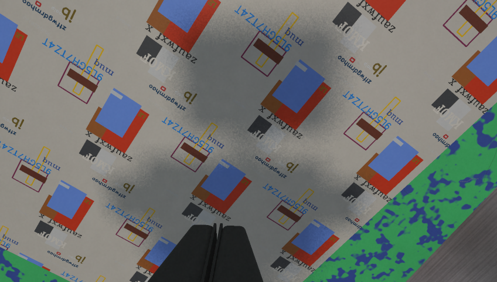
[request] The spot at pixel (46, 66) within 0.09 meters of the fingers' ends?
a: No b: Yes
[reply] a
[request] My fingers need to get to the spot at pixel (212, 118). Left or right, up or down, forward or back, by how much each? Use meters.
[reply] 0.012 meters to the left / 0.008 meters up / 0.077 meters forward.
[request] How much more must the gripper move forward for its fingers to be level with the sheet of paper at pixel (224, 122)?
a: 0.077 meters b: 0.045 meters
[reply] a
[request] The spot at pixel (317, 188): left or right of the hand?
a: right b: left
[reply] a
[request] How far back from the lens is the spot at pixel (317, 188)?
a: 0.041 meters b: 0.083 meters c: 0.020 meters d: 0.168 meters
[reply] d
